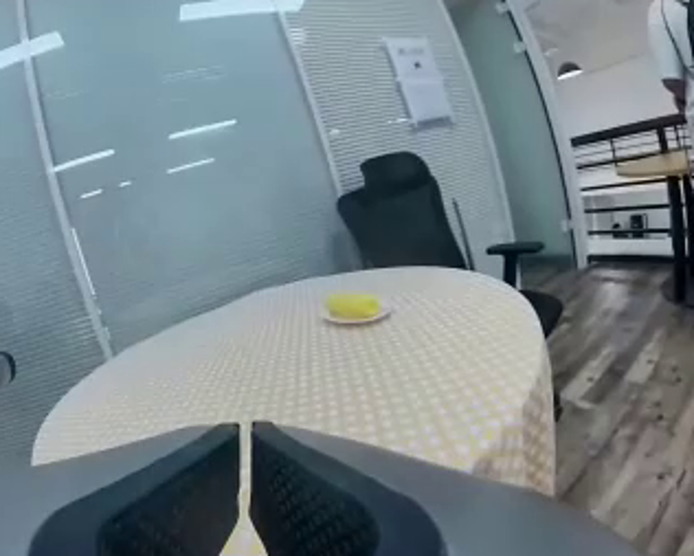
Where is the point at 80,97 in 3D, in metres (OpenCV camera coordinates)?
(-0.935, -0.681, 0.855)

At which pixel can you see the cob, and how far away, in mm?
(354,308), 673 mm

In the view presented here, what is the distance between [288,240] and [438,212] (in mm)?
667

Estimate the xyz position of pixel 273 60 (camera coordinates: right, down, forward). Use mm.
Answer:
(-264, -927, 1235)

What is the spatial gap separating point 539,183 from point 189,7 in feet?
7.959

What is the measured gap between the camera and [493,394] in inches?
14.59

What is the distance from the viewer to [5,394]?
2.541 ft

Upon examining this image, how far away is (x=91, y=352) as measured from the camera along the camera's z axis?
94.9 cm

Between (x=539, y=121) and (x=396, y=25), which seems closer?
(x=396, y=25)

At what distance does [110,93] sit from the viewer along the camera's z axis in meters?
0.915

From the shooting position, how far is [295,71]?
1.287 meters

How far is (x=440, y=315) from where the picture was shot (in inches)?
24.16

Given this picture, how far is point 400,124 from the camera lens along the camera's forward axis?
1570 mm

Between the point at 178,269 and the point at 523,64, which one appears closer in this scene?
the point at 178,269

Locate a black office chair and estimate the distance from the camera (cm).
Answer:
(418, 220), 143.1 cm

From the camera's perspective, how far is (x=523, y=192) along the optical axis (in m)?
2.269

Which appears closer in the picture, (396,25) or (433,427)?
(433,427)

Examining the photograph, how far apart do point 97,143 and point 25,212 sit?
371mm

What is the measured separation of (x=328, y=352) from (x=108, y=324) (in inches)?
35.81
